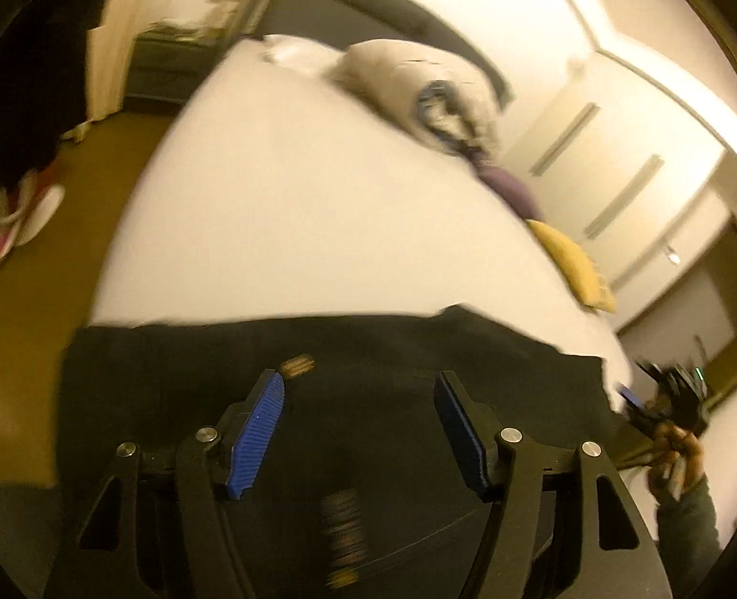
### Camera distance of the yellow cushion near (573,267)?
895 millimetres

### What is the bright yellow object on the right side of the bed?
It looks like a yellow cushion.

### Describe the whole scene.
A bedroom is seen past the two blue-padded jaws of a gripper, with dark cloth lying in front of a bed covered in a pale sheet. Bedding and cushions lie along the far and right sides of the bed, with pale cabinet doors beyond. Someone's lower legs and shoes show at the left, and a hand holding a dark device is at the right.

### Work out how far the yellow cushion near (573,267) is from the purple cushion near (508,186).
434 millimetres

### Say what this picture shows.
A gripper's view of a bedroom, with dark cloth at the near end of a pale bed and people partly visible at both sides.

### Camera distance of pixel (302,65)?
948 millimetres

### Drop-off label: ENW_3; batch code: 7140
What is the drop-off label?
The drop-off label is ENW_3.

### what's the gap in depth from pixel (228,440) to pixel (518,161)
2297 millimetres

